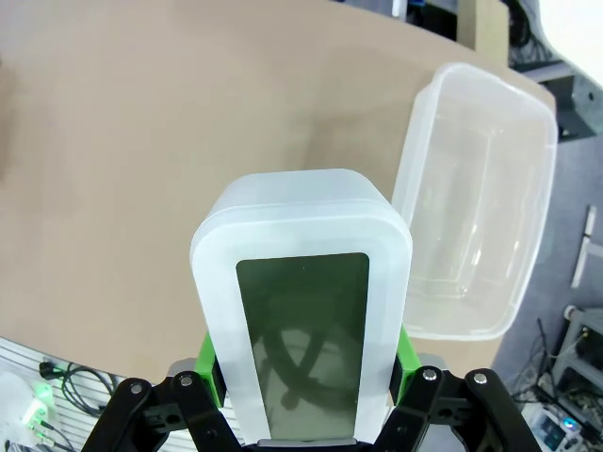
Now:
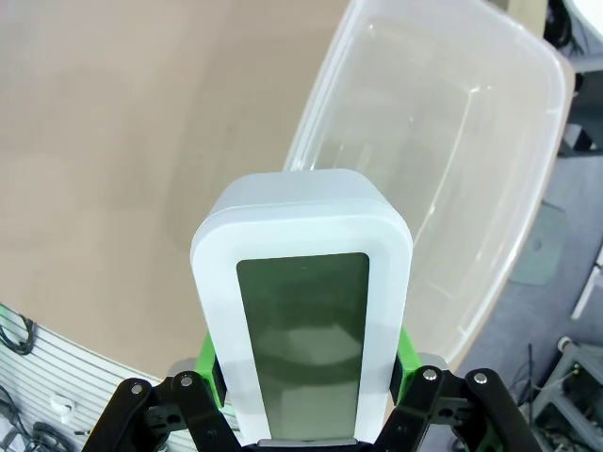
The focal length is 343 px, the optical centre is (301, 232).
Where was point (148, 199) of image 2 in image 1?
hidden
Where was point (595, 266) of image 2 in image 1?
[585, 237]
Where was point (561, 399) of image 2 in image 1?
[577, 362]
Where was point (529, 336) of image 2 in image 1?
[537, 312]
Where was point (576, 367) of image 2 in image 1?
[584, 330]
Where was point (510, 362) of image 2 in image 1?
[523, 339]
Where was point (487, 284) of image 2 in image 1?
[524, 269]
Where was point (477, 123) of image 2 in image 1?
[495, 157]
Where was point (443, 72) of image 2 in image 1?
[470, 125]
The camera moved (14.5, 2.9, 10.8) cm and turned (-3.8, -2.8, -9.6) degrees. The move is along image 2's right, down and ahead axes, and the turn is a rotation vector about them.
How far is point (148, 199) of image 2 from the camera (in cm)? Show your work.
In image 1: hidden, so can't triangulate
Estimated depth ≈ 34.7 cm
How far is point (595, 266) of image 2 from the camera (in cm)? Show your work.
In image 1: (585, 237)
Lens distortion: too large to triangulate
Estimated depth ≈ 139.2 cm
